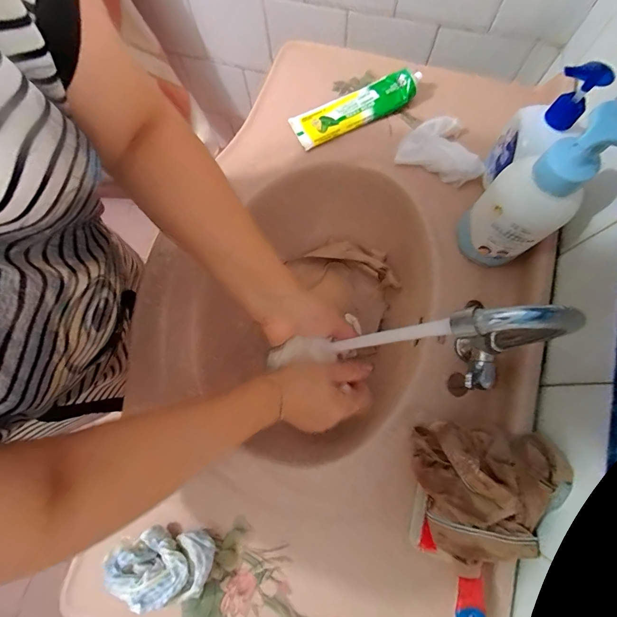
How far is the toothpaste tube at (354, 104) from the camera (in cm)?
49.4
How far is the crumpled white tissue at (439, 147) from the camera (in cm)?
46.3
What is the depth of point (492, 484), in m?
0.290
